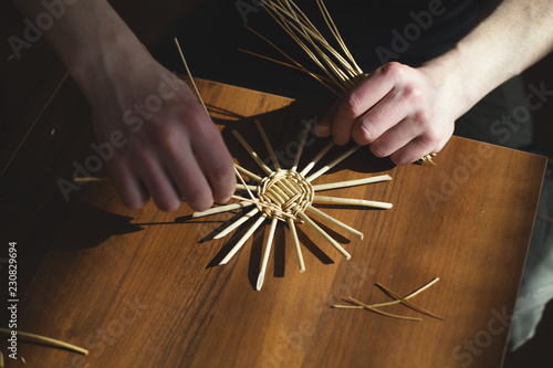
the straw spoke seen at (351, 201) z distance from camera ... 57 cm
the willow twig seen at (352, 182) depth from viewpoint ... 58 cm
